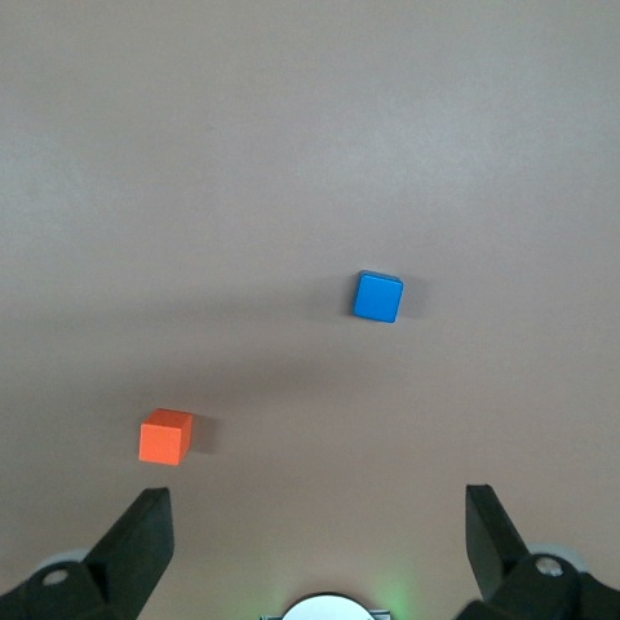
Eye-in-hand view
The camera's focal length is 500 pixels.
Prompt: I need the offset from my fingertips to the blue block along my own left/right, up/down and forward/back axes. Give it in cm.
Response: 4.3 cm to the right, 2.2 cm up, 42.2 cm forward

